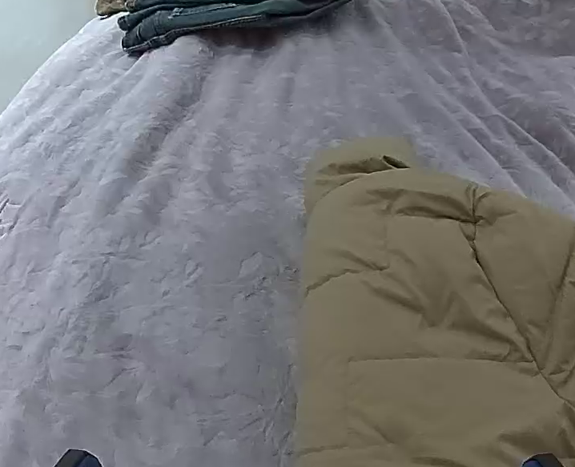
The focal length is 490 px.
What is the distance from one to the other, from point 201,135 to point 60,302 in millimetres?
291

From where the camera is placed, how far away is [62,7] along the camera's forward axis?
5.699 feet

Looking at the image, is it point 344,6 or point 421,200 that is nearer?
point 421,200

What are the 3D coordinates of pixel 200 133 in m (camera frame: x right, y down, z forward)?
(-0.116, -0.136, 0.645)

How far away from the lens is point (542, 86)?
705mm

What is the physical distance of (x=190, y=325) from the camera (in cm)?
43.5

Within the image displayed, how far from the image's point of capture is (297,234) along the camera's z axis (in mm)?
509

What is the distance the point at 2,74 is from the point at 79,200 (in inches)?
52.85

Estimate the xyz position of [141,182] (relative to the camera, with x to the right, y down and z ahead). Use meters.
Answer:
(-0.175, -0.065, 0.572)

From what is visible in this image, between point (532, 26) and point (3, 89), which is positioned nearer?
point (532, 26)

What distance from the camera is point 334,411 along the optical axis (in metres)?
0.285

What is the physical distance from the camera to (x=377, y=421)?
0.882 ft

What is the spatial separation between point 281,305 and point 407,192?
15.7cm

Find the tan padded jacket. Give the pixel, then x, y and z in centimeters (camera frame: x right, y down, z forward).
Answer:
(464, 383), at (10.8, 8.9, 27.6)

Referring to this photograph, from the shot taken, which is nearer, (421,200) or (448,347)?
(448,347)

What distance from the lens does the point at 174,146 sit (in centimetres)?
62.7

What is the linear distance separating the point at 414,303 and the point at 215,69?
1.938 ft

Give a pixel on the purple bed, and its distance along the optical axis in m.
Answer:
(111,279), 0.474 m

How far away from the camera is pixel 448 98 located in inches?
27.97
